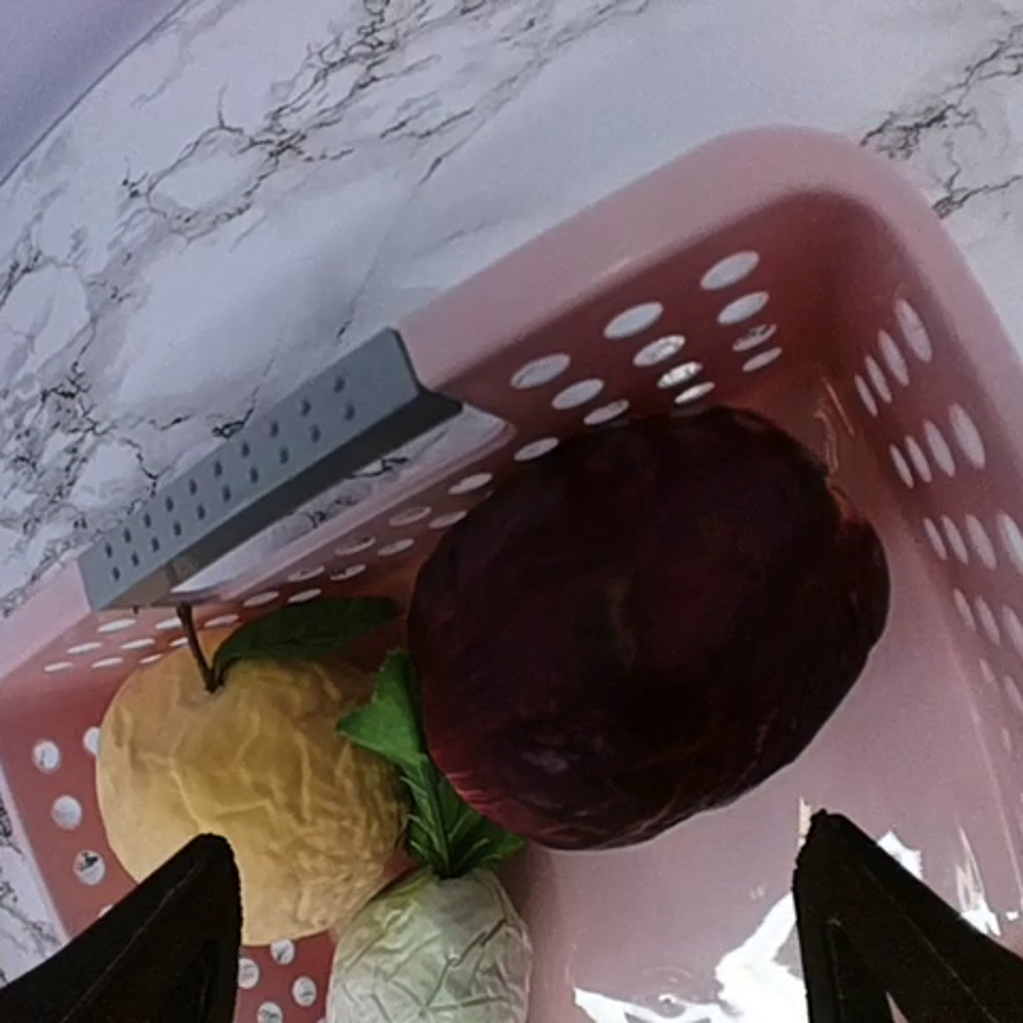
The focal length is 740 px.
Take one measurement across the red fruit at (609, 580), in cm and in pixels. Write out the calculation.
Actual size ~ 6.2 cm
Edges: (533, 468), (750, 786)
Size in pixels = sqrt((750 - 533)**2 + (786 - 468)**2) = 385 px
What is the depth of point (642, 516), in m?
0.10
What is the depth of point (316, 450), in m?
0.10
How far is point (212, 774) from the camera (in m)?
0.13
